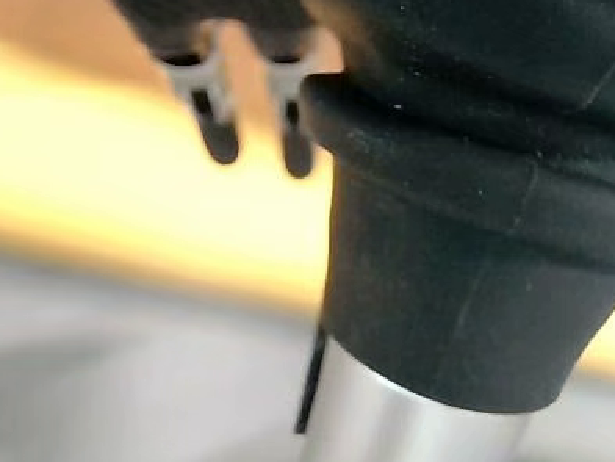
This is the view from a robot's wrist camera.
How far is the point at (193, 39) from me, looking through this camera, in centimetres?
10.0cm
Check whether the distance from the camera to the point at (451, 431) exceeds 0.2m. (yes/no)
No
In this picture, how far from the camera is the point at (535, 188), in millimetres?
62mm
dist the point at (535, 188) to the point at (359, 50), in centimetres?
3.1cm
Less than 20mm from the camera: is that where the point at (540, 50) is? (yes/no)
No
